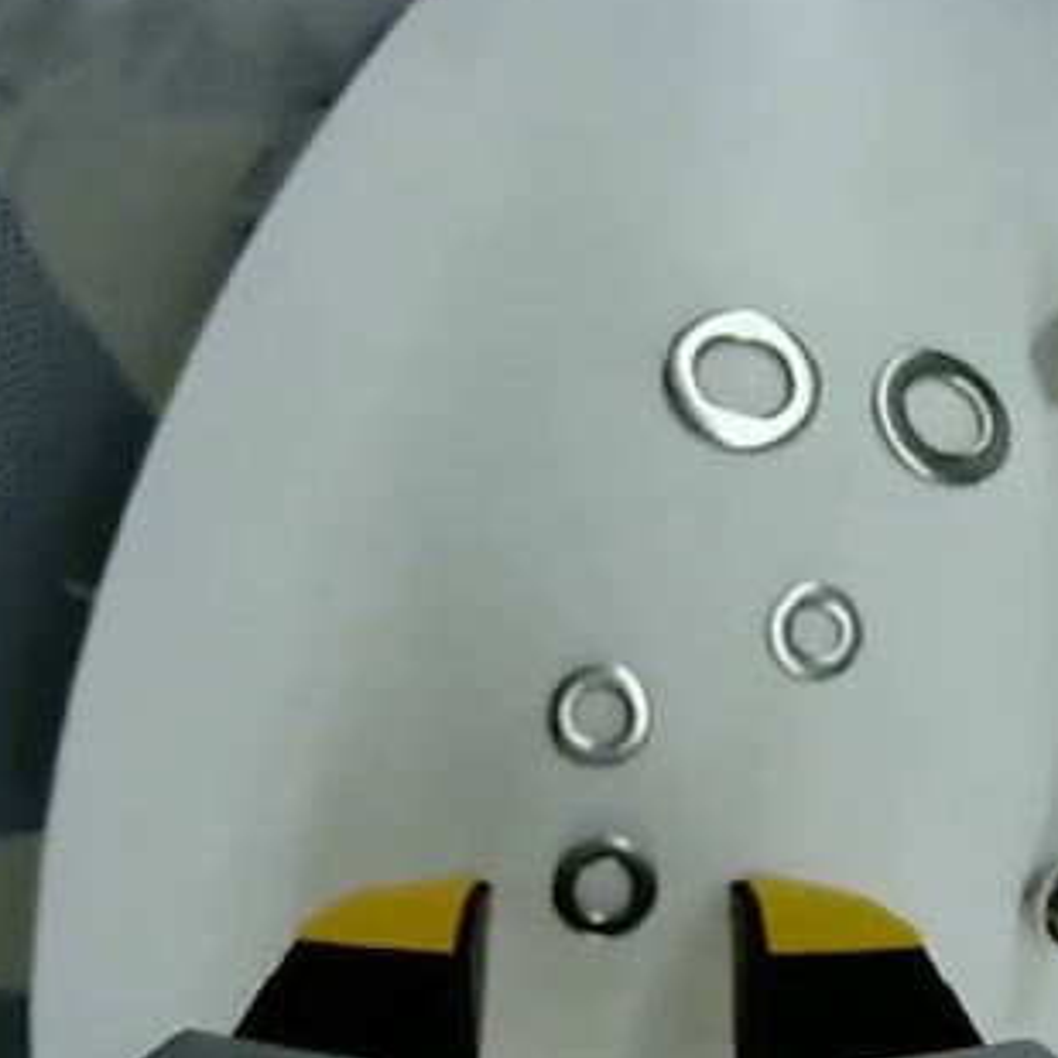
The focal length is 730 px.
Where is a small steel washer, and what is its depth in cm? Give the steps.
Pixel: (600, 679)
Edge pixels: (600, 665), (600, 765)
Apparent size = 765 - 665 = 100 px
Physical size ≈ 1.9 cm
Distance from the camera = focal length × physical size / apparent size = 730 × 1.9 / 100 = 13.9 cm
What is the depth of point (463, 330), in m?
0.16
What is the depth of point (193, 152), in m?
0.19
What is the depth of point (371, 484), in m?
0.15
